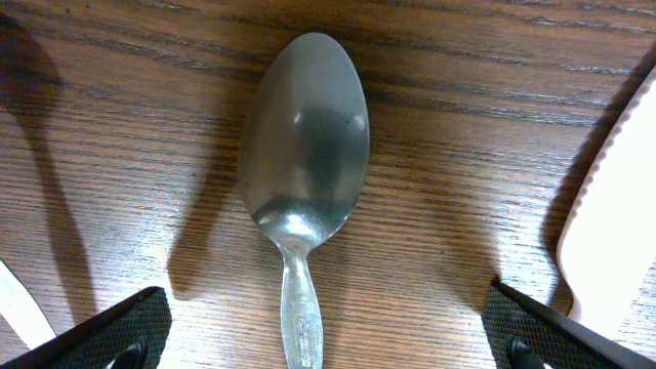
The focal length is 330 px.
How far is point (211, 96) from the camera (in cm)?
7.6
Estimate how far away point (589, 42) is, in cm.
6.7
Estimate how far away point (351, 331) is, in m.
0.10
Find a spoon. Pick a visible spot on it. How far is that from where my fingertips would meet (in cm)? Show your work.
Where the fingertips would meet: at (325, 303), depth ≈ 9.5 cm
Spoon: at (303, 152), depth ≈ 6.6 cm
Forward = object depth − fingertip depth = 6.6 − 9.5 = -2.9 cm
Right of the fingertips ≈ -0.4 cm
Down from the fingertips ≈ -4.0 cm
Distance = √(forward² + right² + down²) = √((-2.9)² + (-0.4)² + (-4.0)²) = 5.0 cm
